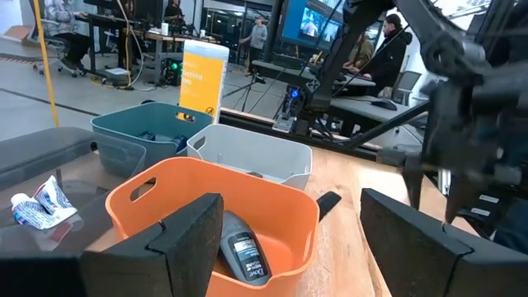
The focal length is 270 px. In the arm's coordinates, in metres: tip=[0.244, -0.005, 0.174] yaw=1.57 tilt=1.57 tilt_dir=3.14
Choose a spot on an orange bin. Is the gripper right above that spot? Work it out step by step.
Orange bin: at (277, 209)
Spot straight below the gripper: below the image
Offset right in the image ~ 0.032 m
Offset up in the image ~ 0.206 m
Image right, in the arm's axes = (cos(yaw), sin(yaw)) = (cos(1.57), sin(1.57)) = (0.001, 1.000)
Image up, in the arm's axes = (-sin(yaw), cos(yaw)) = (-1.000, 0.001)
Move = offset right * image right + offset up * image up = 0.032 * (0.001, 1.000) + 0.206 * (-1.000, 0.001) = (-0.206, 0.032) m
Goal = tip + move = (0.244, -0.005) + (-0.206, 0.032) = (0.038, 0.027) m
Length of the move = sqrt((-0.206)**2 + 0.032**2) = 0.208 m
Lined up (within 0.02 m)? 0.208 >= 0.02, so no
